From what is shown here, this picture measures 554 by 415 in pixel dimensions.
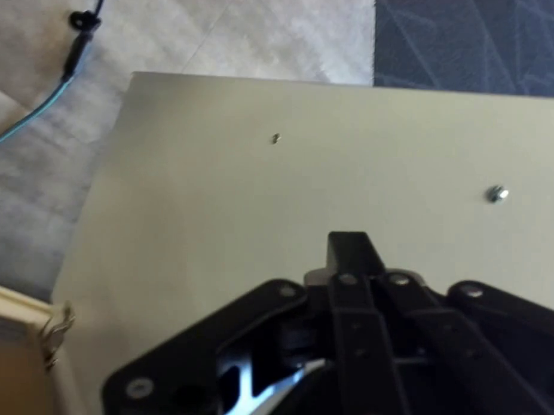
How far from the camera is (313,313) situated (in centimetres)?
12.2

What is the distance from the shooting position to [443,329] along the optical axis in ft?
0.318

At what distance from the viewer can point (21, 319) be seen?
0.684 m

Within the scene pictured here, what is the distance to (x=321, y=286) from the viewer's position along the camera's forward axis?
0.132 meters

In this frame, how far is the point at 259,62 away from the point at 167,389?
38.13 inches

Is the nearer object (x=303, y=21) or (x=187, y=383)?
(x=187, y=383)

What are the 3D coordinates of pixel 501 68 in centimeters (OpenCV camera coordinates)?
(75.6, -47.0, 150.5)

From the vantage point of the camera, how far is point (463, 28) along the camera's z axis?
4.411 feet

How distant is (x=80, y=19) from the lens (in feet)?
2.483

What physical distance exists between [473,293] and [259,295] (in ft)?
0.188

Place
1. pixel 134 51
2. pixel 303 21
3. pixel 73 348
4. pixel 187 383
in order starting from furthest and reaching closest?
pixel 303 21 → pixel 134 51 → pixel 73 348 → pixel 187 383

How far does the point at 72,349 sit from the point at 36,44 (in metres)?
0.506

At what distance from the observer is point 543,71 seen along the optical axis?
1.658 meters

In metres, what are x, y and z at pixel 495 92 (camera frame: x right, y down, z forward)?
(0.748, -0.396, 1.528)

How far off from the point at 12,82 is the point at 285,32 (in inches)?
22.40

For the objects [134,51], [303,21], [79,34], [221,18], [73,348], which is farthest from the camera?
[303,21]

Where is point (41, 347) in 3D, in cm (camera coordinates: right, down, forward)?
(-35.4, 21.1, 64.9)

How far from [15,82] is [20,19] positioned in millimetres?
102

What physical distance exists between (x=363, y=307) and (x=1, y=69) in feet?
2.656

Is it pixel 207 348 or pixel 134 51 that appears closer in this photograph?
pixel 207 348

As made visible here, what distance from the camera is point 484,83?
1.477m

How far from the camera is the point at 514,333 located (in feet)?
0.356

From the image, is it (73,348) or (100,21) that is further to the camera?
(100,21)
